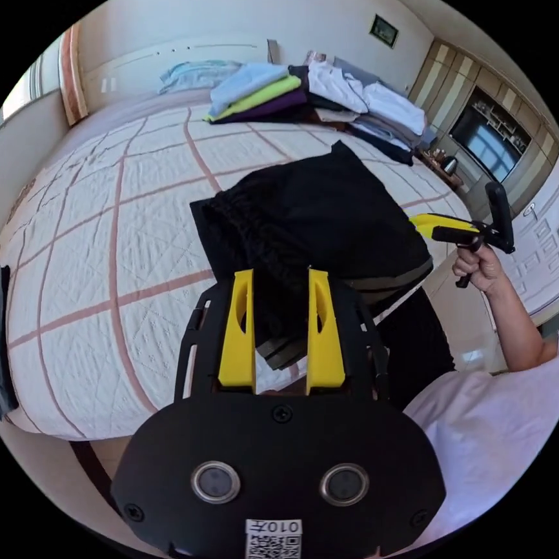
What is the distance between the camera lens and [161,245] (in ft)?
0.864

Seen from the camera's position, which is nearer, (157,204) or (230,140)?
(157,204)

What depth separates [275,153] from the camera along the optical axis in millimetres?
457

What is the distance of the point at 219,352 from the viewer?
0.072m

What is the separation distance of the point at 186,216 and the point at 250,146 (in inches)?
13.36

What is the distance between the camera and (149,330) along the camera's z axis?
0.209 meters

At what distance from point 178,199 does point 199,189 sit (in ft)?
0.167

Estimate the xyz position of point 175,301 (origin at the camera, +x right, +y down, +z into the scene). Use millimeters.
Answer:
(-150, 32, 234)

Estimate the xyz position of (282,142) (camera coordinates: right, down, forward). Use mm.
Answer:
(13, -453, 501)

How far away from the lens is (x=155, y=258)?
0.252m

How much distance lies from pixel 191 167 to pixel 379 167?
68.5 centimetres

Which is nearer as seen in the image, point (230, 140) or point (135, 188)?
point (135, 188)

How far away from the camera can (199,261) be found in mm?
267

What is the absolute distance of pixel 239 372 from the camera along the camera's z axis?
65 millimetres

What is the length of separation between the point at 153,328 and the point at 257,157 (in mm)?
477

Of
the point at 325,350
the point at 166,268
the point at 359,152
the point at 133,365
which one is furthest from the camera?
the point at 359,152

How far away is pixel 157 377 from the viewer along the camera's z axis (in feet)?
0.625
